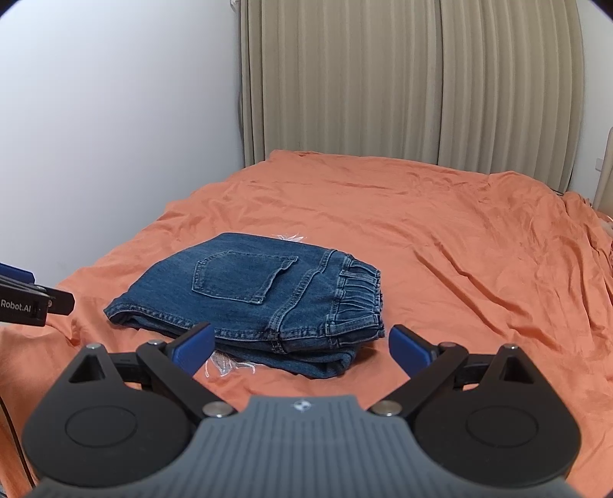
The depth of the point at (x=504, y=164) is 1.58m.
A straight line from the point at (x=226, y=53) to the point at (x=500, y=246) would be 1.96m long.
Weighing the point at (x=239, y=265) against the point at (x=226, y=53) for camera distance, the nearer is the point at (x=239, y=265).
